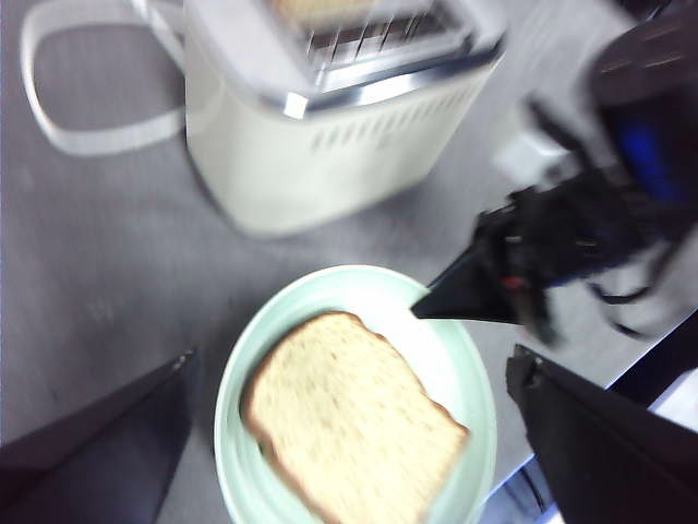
* **the bread seen at <345, 423> distance (gripper tips):** 179 mm.
* **Up/down (gripper camera) from the tool axis to the toaster seen at <321, 114>:** Up.
* **TCP to the plate seen at <437, 348> along tool axis:** 226 mm.
